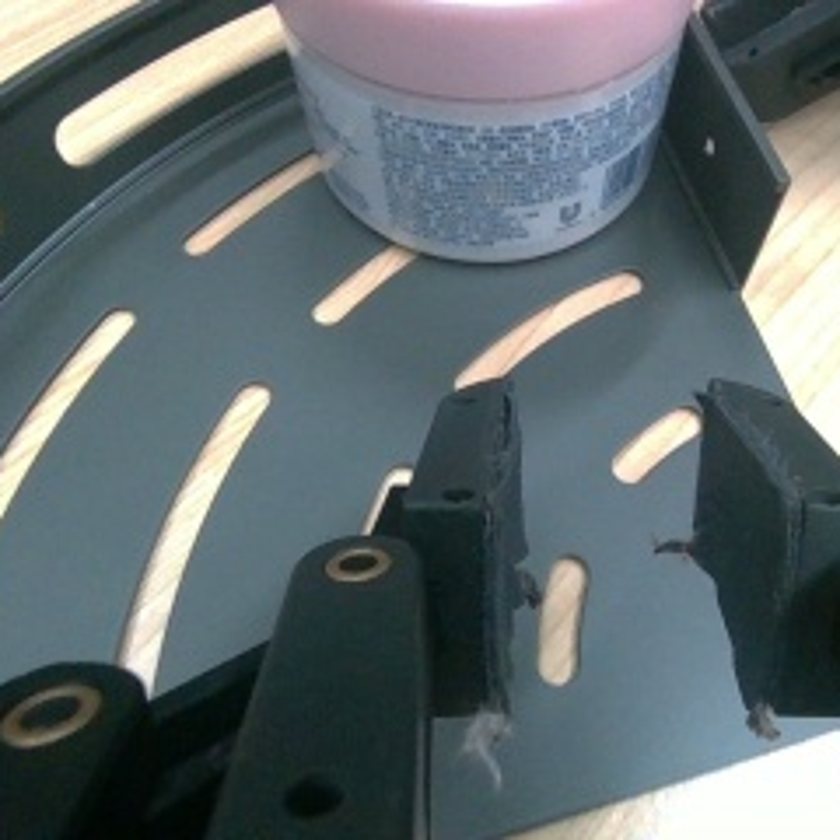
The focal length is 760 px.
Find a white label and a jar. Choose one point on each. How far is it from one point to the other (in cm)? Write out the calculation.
White label: pixel (481, 180), depth ≈ 16.3 cm
Jar: pixel (484, 103), depth ≈ 14.5 cm
Difference across the image ≈ 0.9 cm
Depth difference = 16.3 − 14.5 = 1.8 cm
Total distance = √(difference across the image² + depth difference²) = √(0.9² + 1.8²) = 2.0 cm
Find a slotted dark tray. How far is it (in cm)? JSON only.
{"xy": [617, 733], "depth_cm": 14.1}
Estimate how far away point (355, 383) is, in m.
0.173
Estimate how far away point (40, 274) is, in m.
0.179
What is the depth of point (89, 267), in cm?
18.2
